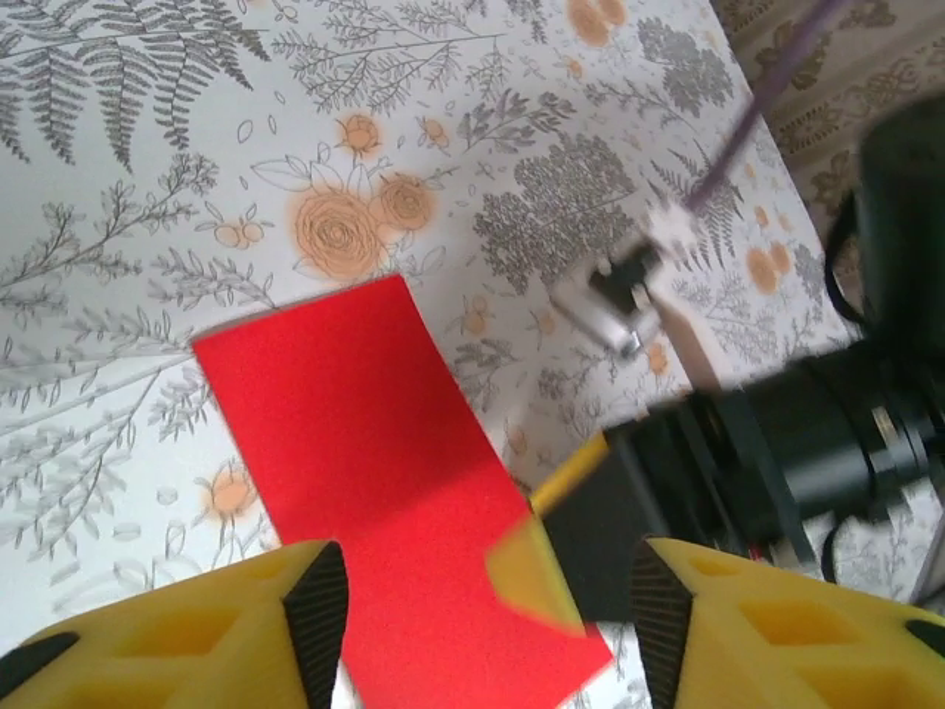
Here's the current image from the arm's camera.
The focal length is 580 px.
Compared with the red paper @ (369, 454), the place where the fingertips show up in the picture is lower.
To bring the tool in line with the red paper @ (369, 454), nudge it left.
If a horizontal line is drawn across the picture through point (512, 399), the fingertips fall below it.
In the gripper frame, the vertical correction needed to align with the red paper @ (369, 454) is 7.1 cm down.
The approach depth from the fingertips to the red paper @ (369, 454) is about 12.9 cm.
